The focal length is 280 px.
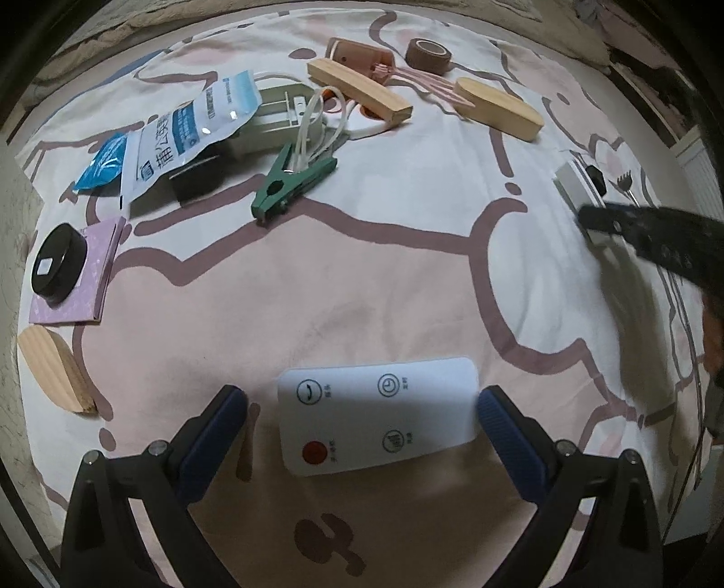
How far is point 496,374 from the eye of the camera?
0.378 feet

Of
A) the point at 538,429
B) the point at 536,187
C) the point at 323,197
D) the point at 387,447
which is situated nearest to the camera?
the point at 538,429

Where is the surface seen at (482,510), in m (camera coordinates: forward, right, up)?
(0.096, 0.058, -0.094)

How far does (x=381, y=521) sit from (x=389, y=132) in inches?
8.19

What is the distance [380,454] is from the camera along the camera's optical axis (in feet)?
0.33

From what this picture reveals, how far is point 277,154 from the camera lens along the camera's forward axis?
0.13m

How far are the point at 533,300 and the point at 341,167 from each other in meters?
0.13

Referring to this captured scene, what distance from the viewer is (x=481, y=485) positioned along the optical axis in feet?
0.33

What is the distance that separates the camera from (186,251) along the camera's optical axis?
0.12 metres

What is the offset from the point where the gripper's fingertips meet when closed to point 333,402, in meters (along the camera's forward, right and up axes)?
(-0.026, -0.010, -0.001)

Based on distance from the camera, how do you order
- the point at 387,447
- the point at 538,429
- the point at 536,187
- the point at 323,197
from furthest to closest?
the point at 536,187 → the point at 323,197 → the point at 387,447 → the point at 538,429

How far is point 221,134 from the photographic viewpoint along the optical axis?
0.10 metres

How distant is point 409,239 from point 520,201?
0.294ft

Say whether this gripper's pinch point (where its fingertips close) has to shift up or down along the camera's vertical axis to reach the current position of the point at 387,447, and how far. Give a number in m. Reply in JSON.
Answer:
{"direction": "down", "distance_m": 0.020}

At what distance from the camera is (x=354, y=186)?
13.4 centimetres

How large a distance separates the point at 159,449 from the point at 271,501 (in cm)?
5.3

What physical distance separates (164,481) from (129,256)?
12.1cm

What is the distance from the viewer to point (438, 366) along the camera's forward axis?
112 millimetres

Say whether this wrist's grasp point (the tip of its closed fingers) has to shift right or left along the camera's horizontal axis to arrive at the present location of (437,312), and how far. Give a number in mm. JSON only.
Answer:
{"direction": "right", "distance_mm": 35}

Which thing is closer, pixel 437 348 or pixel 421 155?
pixel 437 348

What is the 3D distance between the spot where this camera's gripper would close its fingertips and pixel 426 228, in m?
0.08

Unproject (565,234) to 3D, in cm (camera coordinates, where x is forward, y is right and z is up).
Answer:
(14.7, 14.2, 5.2)

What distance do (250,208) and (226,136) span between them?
0.134 ft

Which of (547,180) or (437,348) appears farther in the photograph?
(547,180)

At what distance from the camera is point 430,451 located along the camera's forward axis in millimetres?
103

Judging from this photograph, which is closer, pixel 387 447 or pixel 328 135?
pixel 387 447

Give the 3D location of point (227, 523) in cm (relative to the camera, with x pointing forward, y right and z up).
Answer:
(8.4, -5.7, -9.3)
